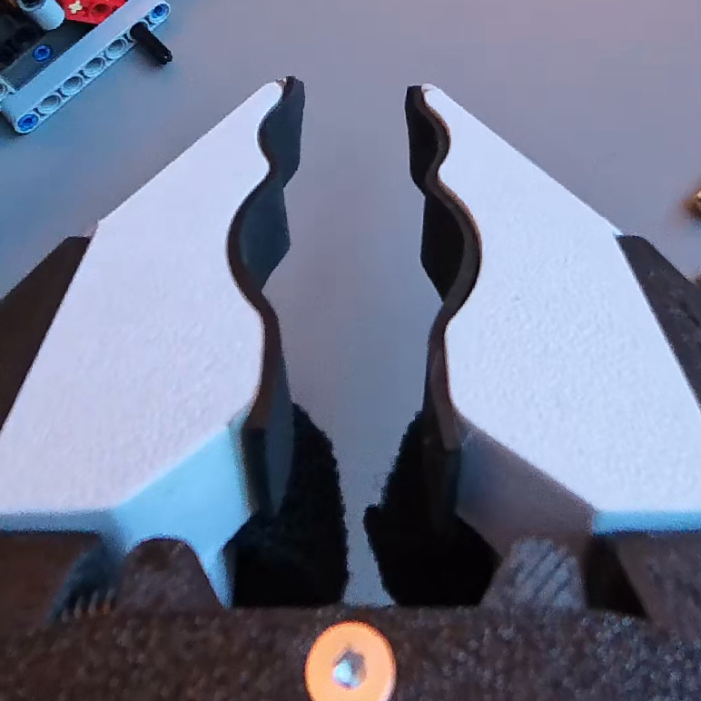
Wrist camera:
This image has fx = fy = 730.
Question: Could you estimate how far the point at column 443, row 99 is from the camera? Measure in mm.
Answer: 119 millimeters

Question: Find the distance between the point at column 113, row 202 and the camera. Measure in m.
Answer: 0.191 meters

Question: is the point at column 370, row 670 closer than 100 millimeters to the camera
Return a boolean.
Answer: true

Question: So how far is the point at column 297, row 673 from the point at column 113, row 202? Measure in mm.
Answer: 160 millimeters

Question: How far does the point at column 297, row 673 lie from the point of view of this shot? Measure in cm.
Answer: 5.7 centimeters

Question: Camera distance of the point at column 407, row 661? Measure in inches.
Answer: 2.3 inches

